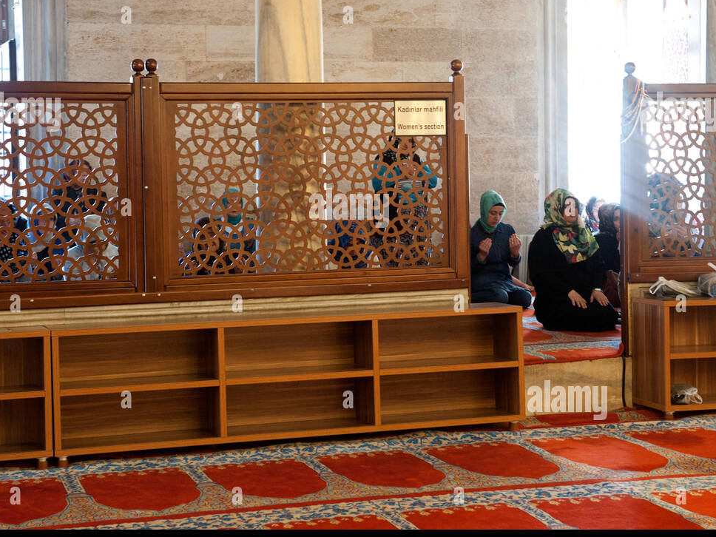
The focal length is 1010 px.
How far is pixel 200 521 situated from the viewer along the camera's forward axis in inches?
138

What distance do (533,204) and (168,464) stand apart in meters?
5.22

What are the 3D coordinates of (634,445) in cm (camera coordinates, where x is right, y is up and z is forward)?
(124, -79, 454)

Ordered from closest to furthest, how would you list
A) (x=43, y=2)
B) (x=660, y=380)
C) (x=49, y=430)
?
(x=49, y=430), (x=660, y=380), (x=43, y=2)

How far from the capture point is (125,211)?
15.1 ft

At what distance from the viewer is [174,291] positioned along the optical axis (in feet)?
15.3

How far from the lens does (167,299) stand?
464 cm

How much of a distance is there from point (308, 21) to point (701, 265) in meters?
2.45

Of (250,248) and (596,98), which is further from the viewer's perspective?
(596,98)

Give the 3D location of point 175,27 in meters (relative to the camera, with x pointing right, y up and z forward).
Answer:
(-1.43, 1.89, 7.82)

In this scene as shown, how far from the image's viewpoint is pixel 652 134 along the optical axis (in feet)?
17.4

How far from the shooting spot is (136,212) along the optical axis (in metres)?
4.62

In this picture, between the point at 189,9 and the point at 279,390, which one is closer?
the point at 279,390

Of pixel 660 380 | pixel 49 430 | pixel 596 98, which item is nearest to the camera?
pixel 49 430

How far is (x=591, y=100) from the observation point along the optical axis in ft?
31.6

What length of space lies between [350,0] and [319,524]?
18.7 ft

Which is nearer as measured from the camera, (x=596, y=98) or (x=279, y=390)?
(x=279, y=390)

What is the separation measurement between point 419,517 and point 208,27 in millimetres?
5379

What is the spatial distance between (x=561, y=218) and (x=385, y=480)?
2.94 m

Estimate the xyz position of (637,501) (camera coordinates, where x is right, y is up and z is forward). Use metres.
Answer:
(1.00, -0.83, 3.64)

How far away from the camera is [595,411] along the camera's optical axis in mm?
5227

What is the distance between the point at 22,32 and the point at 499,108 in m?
3.95

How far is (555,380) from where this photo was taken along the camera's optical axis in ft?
17.4
